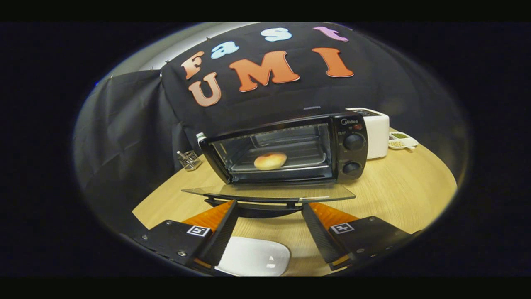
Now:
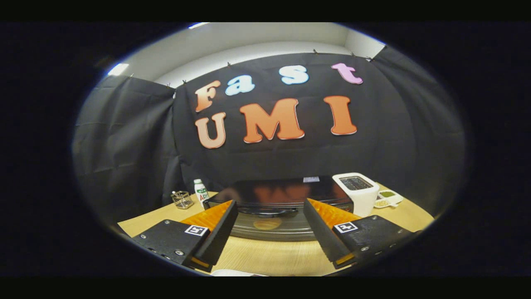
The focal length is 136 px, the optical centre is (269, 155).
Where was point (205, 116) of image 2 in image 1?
[197, 80]
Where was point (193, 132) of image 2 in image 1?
[188, 97]
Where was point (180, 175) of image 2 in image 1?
[186, 139]
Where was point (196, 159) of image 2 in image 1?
[198, 121]
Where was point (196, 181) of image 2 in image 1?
[199, 135]
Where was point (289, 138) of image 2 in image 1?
[285, 81]
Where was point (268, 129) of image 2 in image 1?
[262, 77]
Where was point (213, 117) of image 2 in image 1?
[204, 78]
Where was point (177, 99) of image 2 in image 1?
[165, 76]
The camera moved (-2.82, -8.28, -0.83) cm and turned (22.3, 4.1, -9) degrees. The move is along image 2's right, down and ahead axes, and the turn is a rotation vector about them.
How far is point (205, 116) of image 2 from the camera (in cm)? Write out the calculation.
Same point in image 1: (197, 80)
Lens distortion: too large to triangulate
Estimated depth ≈ 94.9 cm
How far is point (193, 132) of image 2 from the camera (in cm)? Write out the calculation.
Same point in image 1: (188, 97)
Lens distortion: too large to triangulate
Estimated depth ≈ 100.0 cm
